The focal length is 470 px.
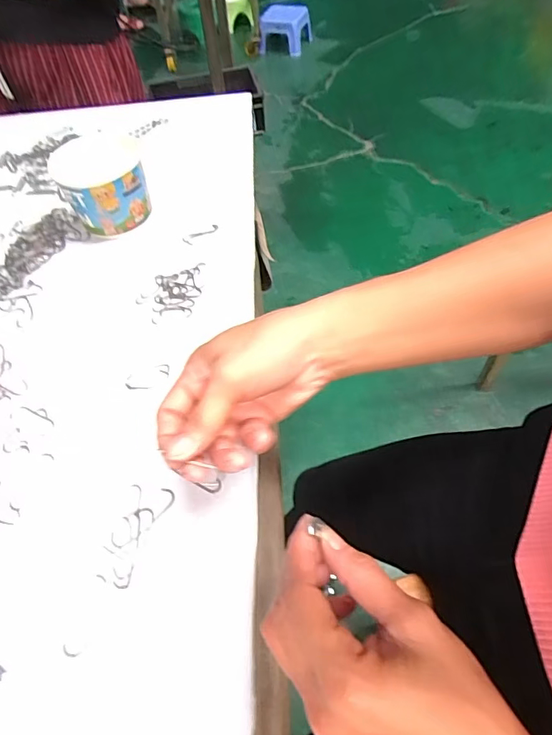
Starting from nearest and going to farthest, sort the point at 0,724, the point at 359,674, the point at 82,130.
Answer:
the point at 359,674
the point at 0,724
the point at 82,130

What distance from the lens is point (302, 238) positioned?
5.275 feet

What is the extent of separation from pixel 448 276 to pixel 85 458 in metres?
0.295

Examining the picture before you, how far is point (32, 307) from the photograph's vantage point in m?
0.473

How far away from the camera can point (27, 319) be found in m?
0.464

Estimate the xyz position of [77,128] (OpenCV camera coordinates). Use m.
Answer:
(-0.280, -0.337, 0.665)

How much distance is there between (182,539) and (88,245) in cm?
35.0

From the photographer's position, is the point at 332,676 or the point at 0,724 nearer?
the point at 332,676

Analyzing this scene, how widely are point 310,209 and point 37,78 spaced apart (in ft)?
3.550

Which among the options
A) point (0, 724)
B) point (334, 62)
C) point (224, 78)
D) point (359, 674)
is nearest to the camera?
point (359, 674)

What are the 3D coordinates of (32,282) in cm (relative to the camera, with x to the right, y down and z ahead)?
(-25.5, -8.9, 49.3)

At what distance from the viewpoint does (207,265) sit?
1.584ft

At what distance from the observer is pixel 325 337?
269mm

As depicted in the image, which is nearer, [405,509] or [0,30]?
[405,509]

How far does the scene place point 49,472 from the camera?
14.40 inches

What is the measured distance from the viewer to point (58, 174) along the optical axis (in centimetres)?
46.7

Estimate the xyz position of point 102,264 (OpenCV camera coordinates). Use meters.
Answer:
(-0.186, -0.111, 0.505)

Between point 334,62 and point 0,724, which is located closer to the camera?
point 0,724

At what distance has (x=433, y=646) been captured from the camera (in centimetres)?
19.9

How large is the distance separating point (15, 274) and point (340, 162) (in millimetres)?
1602

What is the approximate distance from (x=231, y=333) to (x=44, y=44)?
70.3 cm

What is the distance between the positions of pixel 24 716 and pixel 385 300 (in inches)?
12.82

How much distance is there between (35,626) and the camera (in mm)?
304
